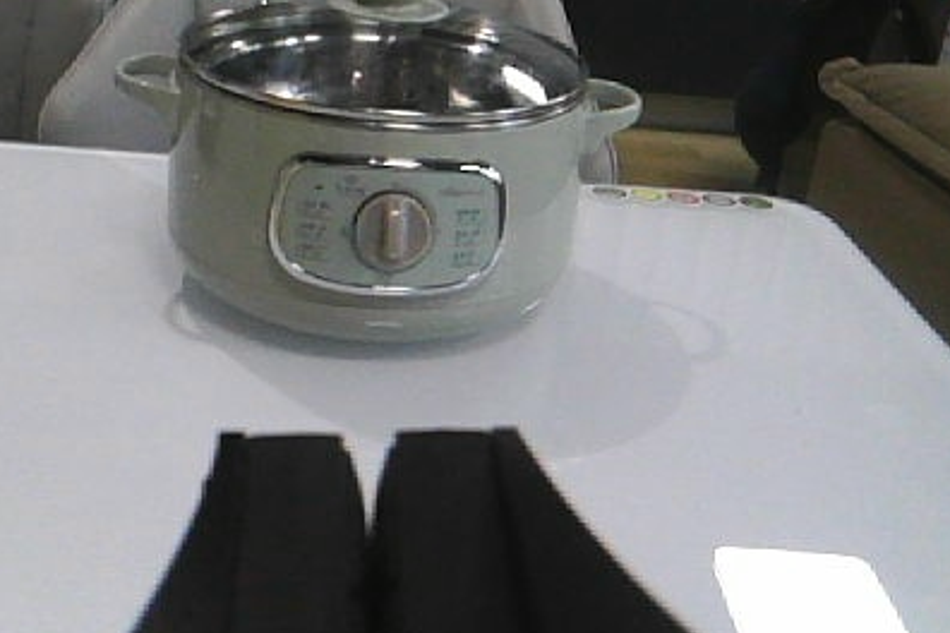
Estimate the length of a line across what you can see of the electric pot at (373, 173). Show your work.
Actual span ≈ 17.8 cm
Edge pixels: (369, 339), (381, 23)
Span in the image = √((381 − 369)² + (339 − 23)²) = 316 px
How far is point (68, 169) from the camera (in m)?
0.872
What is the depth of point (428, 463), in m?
0.111
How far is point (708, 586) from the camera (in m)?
0.489
